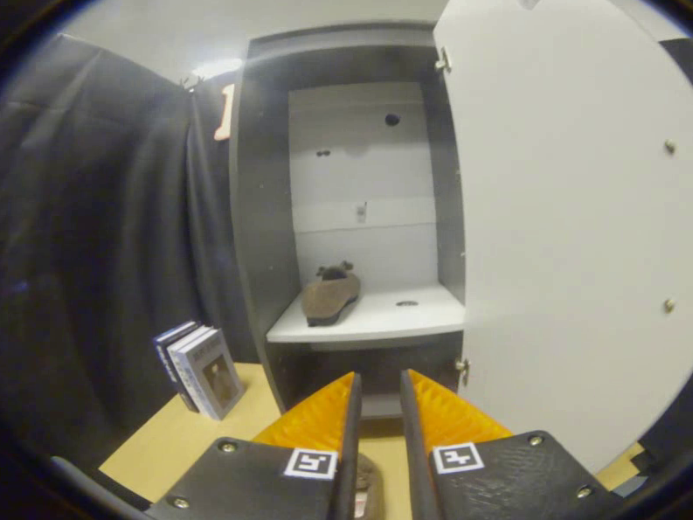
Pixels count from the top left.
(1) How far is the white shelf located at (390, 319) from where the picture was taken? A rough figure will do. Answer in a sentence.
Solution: The white shelf located at (390, 319) sits 47 cm from the camera.
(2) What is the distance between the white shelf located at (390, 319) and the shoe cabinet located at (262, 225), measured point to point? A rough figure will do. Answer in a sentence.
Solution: The real-world distance between the white shelf located at (390, 319) and the shoe cabinet located at (262, 225) is approximately 29 cm.
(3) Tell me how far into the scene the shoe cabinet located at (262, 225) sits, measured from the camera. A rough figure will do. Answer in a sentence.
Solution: The image puts the shoe cabinet located at (262, 225) at a depth of 48 cm.
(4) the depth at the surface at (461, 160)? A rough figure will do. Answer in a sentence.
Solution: The distance between the lens and the surface at (461, 160) is 37 cm.
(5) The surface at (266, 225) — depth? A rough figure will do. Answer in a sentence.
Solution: The surface at (266, 225) lies at roughly 50 cm from the camera.
